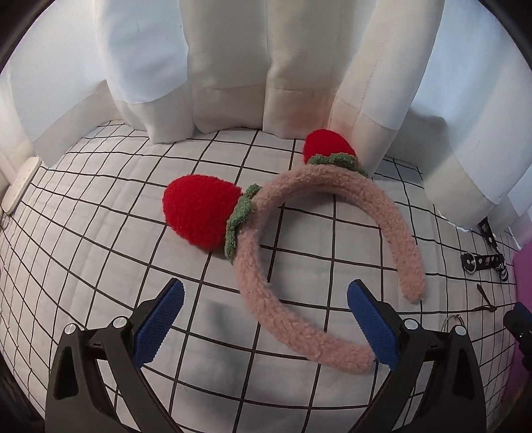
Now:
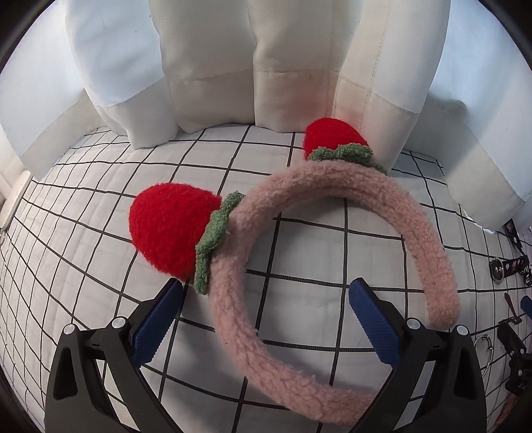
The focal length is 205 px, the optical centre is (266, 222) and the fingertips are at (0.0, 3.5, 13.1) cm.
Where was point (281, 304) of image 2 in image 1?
[285, 271]
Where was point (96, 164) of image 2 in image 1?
[116, 155]
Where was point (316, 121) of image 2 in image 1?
[315, 131]
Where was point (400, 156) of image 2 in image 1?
[382, 163]
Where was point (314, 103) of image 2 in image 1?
[313, 116]
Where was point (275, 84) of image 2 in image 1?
[283, 99]
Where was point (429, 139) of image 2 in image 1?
[411, 148]
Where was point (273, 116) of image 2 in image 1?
[278, 125]
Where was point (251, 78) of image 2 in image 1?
[263, 92]
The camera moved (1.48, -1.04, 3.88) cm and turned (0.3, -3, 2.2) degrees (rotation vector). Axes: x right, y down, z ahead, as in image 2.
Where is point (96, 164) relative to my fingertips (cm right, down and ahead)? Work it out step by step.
In image 1: (116, 155)
Lens distortion: too large to triangulate
Depth ≈ 17.8 cm
Right of the camera ≈ -20.7 cm
Down from the camera ≈ -7.1 cm
From the fingertips = (right, down, depth) − fingertips = (-20.7, -7.1, 17.8) − (0.0, 3.5, 13.1) = (-20.7, -10.6, 4.7) cm
Would the fingertips close on that exact spot? no
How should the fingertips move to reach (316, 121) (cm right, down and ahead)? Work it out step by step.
In image 1: (315, 131)
Lens distortion: too large to triangulate
Depth ≈ 15.2 cm
Right of the camera ≈ 4.2 cm
Down from the camera ≈ -8.4 cm
From the fingertips = (right, down, depth) − fingertips = (4.2, -8.4, 15.2) − (0.0, 3.5, 13.1) = (4.2, -11.9, 2.1) cm
Would the fingertips close on that exact spot? no
